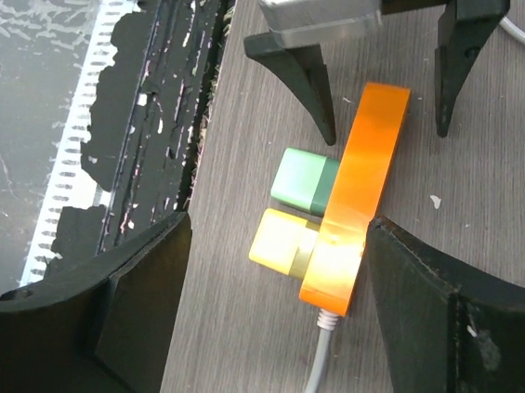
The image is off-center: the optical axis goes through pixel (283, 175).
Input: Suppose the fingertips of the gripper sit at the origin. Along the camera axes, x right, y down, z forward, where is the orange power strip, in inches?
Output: [1.9, -0.1, 4.2]
